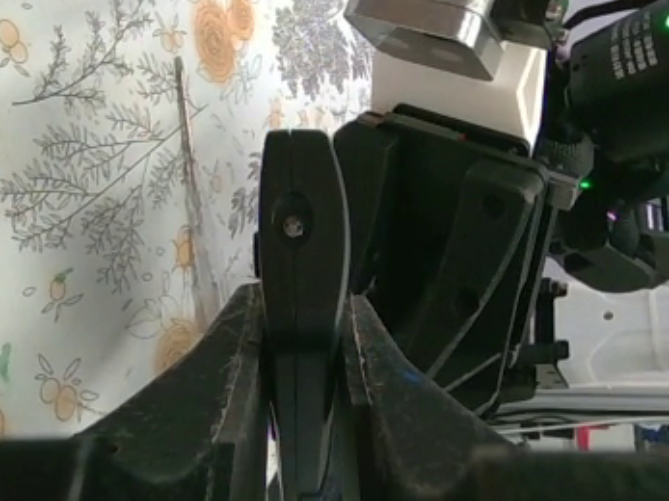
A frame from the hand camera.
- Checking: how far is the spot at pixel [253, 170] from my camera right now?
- 43.4cm
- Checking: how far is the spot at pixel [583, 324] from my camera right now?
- 53.0cm
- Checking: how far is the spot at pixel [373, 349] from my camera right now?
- 11.0cm
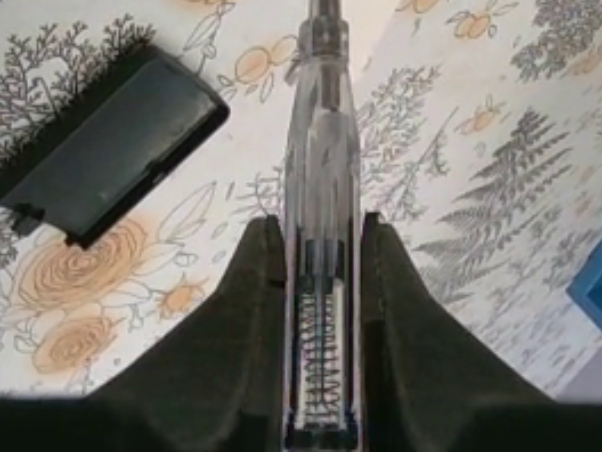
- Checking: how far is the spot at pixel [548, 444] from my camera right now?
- 3.4cm
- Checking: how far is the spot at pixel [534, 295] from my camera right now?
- 57.1cm
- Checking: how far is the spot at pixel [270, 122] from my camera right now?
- 26.5cm
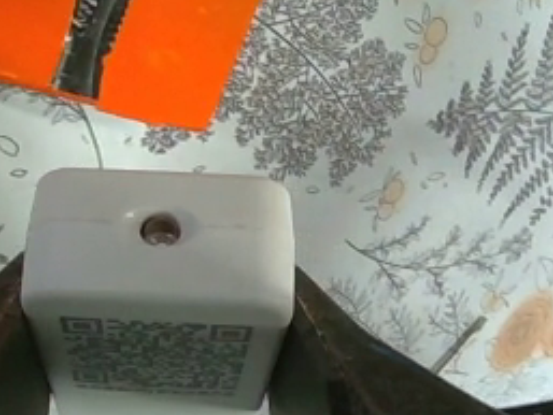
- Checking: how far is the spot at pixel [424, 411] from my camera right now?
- 7.8cm
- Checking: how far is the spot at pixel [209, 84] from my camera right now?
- 20.8cm
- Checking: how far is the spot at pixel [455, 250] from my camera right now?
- 35.8cm
